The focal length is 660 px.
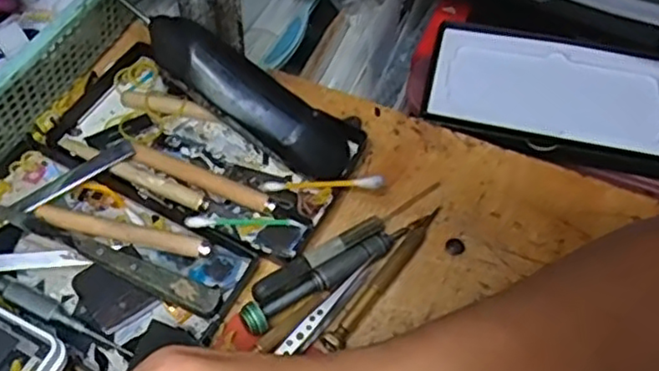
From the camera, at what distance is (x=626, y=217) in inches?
15.71

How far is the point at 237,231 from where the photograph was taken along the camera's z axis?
384 mm

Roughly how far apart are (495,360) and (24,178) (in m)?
0.30

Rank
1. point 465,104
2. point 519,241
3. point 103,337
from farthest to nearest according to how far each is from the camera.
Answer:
point 465,104 → point 519,241 → point 103,337

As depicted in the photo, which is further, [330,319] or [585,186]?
[585,186]

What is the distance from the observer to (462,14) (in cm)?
52.7

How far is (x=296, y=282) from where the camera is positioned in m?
0.36

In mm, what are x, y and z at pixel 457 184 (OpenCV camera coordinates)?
(79, -1, 412)

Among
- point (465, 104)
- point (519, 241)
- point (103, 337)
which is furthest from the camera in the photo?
point (465, 104)

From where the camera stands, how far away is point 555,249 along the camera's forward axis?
15.27 inches

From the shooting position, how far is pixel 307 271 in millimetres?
360

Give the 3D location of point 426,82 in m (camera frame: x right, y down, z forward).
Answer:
(0.070, -0.075, 0.483)

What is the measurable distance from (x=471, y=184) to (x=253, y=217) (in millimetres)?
137

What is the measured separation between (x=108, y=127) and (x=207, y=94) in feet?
0.27

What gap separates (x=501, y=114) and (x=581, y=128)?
53mm

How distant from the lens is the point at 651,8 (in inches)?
17.95

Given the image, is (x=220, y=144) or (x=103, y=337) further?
(x=220, y=144)

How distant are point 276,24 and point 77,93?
0.786 feet

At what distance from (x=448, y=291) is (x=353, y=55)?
0.935ft

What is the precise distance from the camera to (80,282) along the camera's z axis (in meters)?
0.36

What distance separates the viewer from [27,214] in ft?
1.22

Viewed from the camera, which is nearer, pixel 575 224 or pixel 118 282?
pixel 118 282

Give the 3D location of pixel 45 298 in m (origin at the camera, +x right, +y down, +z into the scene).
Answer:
(-0.155, 0.062, 0.354)
